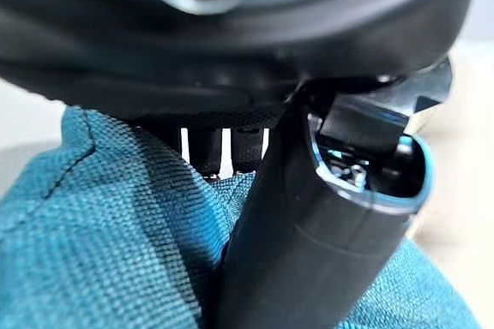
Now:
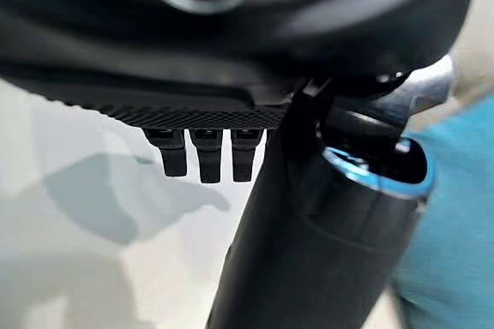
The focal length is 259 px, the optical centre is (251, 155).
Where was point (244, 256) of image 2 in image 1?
on the gripper
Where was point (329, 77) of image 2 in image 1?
on the gripper
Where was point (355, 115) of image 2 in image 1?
moved
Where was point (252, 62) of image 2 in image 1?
on the gripper
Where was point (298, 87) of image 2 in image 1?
on the gripper
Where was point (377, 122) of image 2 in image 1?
moved
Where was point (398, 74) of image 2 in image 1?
on the gripper
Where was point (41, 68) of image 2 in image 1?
on the gripper
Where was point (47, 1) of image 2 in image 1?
on the gripper
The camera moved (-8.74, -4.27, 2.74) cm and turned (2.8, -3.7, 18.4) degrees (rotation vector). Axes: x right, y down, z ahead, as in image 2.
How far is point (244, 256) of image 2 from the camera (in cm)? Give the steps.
Same point in image 1: it moves with the camera, so can't triangulate
Depth by eye ≈ 7.7 cm
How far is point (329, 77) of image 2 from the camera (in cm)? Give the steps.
Same point in image 1: it moves with the camera, so can't triangulate
Depth by eye ≈ 5.9 cm
